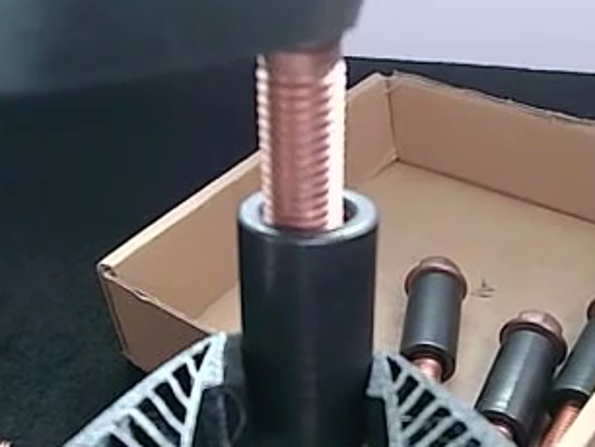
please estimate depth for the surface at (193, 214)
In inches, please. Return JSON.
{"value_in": 11.8}
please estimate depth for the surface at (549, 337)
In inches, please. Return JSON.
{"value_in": 10.5}
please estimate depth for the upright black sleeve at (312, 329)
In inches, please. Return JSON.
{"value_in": 4.6}
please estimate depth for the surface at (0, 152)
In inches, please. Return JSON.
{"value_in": 16.8}
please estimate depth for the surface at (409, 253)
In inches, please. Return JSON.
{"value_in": 13.1}
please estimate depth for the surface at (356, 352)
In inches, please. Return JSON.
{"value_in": 4.8}
